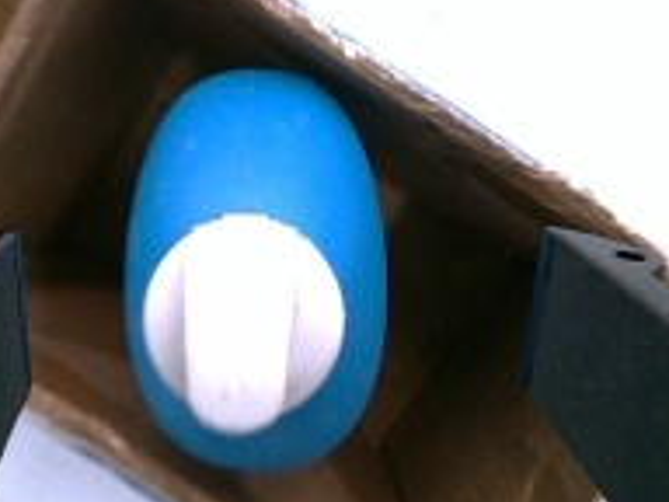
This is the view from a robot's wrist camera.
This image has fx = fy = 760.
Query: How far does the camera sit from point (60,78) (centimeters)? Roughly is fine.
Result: 18 cm
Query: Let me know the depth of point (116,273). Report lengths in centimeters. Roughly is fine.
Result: 29 cm
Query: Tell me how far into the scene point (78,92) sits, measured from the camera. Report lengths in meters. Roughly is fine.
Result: 0.20 m
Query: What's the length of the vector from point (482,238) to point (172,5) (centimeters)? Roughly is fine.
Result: 15 cm
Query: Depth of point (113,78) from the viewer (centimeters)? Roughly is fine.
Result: 23 cm
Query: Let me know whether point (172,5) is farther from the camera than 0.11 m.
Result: yes
